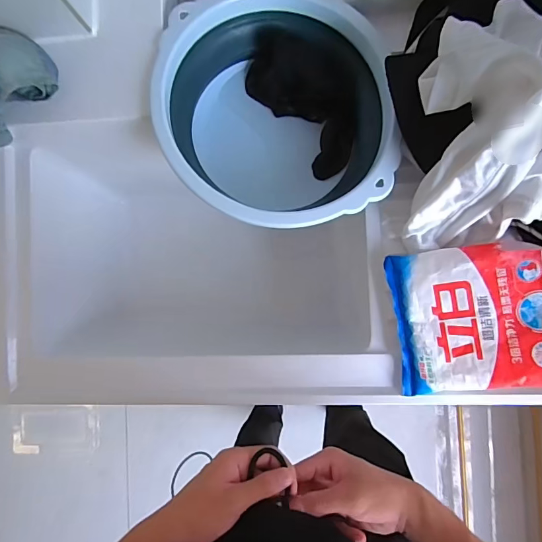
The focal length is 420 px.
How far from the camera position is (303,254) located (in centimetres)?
84.9

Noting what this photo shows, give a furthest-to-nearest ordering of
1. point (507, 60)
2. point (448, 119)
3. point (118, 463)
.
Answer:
point (118, 463)
point (448, 119)
point (507, 60)

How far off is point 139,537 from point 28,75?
0.480 metres

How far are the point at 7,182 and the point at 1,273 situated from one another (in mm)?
120

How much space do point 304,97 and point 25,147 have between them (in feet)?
1.239

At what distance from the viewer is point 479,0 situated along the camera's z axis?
0.483 meters

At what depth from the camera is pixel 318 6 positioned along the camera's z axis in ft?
1.671

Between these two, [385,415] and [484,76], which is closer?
[484,76]

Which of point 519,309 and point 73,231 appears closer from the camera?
point 519,309

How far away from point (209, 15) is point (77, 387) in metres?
0.551

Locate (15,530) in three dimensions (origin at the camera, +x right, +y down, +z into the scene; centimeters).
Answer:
(-119.0, 121.0, 189.9)

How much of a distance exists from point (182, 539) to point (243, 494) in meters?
0.060

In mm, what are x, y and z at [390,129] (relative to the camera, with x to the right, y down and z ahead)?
(141, -167, 495)

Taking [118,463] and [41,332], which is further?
[118,463]

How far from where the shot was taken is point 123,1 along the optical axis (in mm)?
590

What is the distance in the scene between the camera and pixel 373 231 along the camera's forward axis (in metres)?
0.520

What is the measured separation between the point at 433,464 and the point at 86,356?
3.696 ft

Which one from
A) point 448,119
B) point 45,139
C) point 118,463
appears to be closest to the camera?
point 448,119

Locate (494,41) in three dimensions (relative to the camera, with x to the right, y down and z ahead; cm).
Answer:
(20.1, -20.6, 38.0)

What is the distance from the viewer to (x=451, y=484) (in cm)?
128.9

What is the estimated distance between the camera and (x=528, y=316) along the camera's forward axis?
0.442 meters

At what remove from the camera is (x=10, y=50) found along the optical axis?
0.454 meters

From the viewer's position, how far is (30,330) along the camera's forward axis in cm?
56.5
